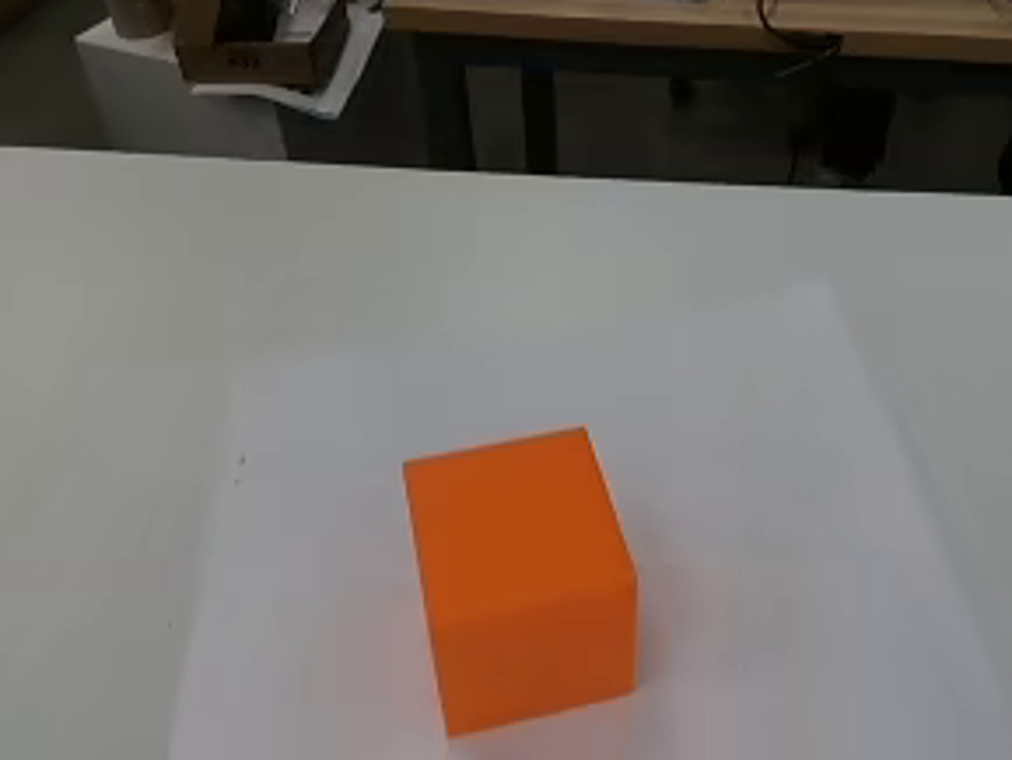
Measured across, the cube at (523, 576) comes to 3.2 inches.
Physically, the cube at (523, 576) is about 4.6 inches in length.
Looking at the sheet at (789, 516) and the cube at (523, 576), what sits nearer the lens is the cube.
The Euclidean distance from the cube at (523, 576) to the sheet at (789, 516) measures 6.9 inches.
